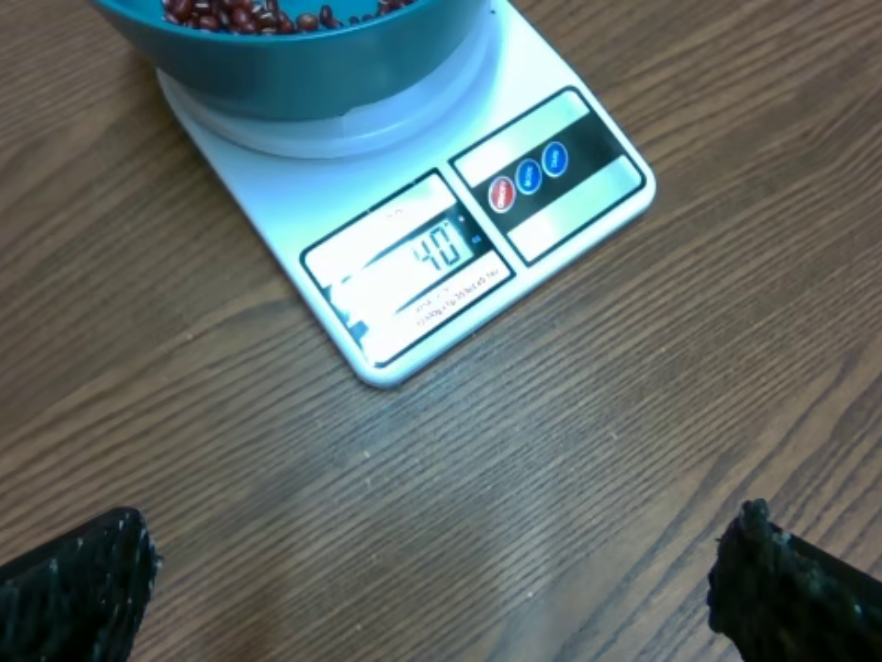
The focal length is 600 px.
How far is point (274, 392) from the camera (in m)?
0.239
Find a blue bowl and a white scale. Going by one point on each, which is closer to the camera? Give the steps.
Blue bowl: at (282, 76), depth ≈ 18.3 cm
White scale: at (425, 201), depth ≈ 24.3 cm
Comparison: 18.3 < 24.3
Answer: blue bowl
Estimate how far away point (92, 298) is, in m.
0.247
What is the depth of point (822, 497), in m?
0.235
